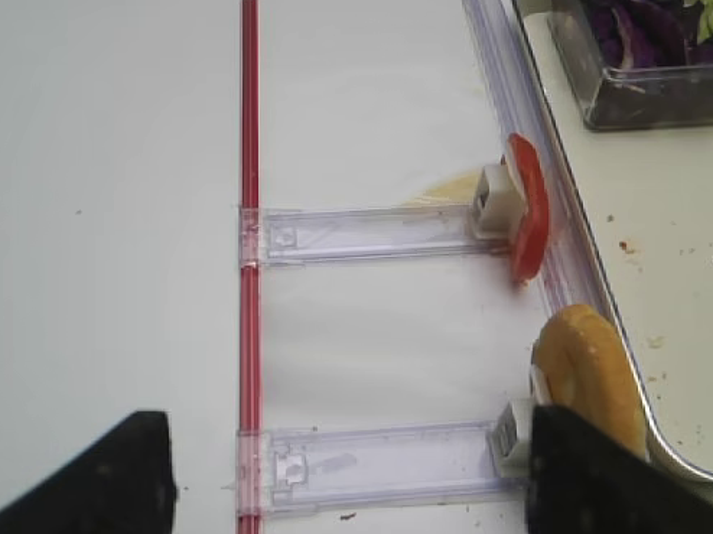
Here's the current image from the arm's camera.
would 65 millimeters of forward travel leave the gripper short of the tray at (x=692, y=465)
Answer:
yes
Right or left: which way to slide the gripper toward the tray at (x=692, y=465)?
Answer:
Easy: right.
